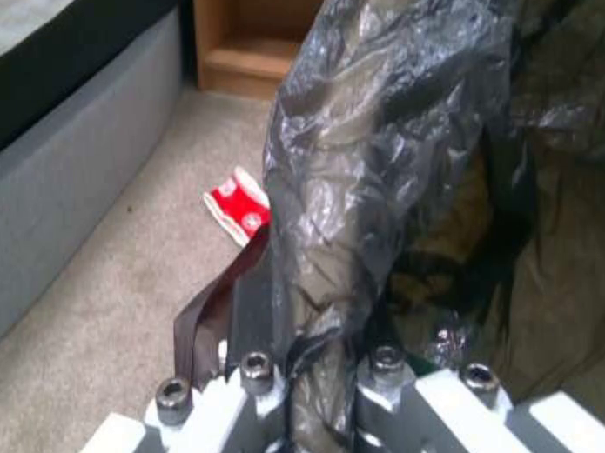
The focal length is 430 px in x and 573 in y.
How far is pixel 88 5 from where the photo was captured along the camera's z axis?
26.18 inches

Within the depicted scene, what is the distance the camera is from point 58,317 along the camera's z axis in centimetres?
62.1

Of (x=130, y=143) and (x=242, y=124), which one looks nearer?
(x=130, y=143)

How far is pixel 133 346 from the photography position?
0.606 metres

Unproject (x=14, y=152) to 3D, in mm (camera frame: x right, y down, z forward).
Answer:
(-409, -80, 564)

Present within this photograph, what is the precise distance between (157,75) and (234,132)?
218 mm

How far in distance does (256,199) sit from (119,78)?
11.96 inches

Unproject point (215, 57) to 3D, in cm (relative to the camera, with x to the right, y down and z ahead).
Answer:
(-23.6, -34.1, 113.8)

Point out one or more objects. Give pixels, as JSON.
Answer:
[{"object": "pinched black plastic bag", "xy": [366, 150]}]

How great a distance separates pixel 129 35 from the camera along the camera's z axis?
31.40 inches

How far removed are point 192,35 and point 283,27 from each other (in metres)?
0.283

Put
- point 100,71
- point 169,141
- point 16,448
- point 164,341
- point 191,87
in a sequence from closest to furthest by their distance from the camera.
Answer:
point 16,448, point 164,341, point 100,71, point 169,141, point 191,87

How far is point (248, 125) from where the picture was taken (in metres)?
1.086

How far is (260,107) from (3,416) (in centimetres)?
81.4

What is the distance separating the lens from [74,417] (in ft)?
1.704

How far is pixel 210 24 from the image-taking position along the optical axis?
1.117 meters

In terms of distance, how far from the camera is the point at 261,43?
1216mm

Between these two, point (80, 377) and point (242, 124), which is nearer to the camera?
point (80, 377)
